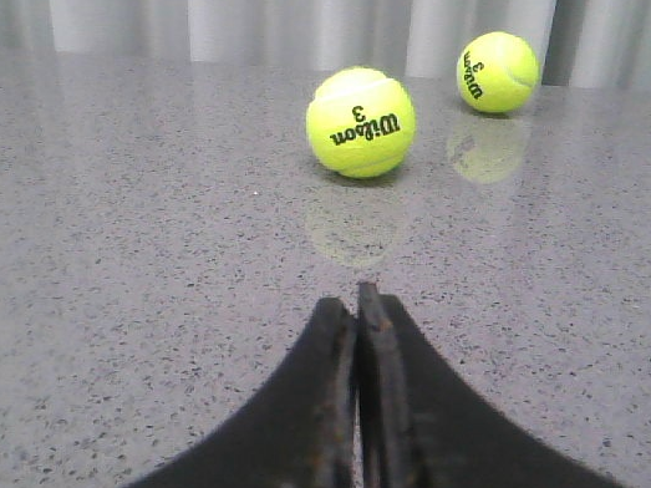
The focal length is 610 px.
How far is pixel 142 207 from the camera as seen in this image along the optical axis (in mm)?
339

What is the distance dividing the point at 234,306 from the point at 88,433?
0.250ft

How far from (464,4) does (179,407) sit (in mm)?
522

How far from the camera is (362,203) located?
35.0 cm

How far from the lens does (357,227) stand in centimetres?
32.6

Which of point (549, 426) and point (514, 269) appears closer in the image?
point (549, 426)

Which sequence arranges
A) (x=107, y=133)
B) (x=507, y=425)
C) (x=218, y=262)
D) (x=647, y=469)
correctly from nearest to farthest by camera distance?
1. (x=507, y=425)
2. (x=647, y=469)
3. (x=218, y=262)
4. (x=107, y=133)

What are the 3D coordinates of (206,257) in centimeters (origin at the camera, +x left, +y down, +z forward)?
(5.7, 0.6, 29.5)

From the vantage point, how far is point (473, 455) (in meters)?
0.069

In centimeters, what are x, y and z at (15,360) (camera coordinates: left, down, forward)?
(11.0, 4.1, 22.9)

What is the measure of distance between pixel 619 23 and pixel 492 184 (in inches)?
13.54

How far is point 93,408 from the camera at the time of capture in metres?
0.210

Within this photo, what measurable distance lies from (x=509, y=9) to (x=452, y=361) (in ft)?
1.586

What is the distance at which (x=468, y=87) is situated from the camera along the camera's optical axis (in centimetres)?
49.9

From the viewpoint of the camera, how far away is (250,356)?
0.764 ft

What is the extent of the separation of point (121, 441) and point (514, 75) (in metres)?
0.403

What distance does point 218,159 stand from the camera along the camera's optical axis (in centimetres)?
40.1

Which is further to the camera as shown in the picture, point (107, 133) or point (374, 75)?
point (107, 133)

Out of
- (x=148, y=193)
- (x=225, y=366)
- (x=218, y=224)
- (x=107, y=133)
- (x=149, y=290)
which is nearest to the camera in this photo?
(x=225, y=366)

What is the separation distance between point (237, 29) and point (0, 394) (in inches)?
19.46

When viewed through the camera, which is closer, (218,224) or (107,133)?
(218,224)

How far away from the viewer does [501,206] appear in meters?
0.355

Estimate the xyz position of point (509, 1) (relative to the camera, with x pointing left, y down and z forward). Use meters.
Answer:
(-0.186, -0.245, 0.596)
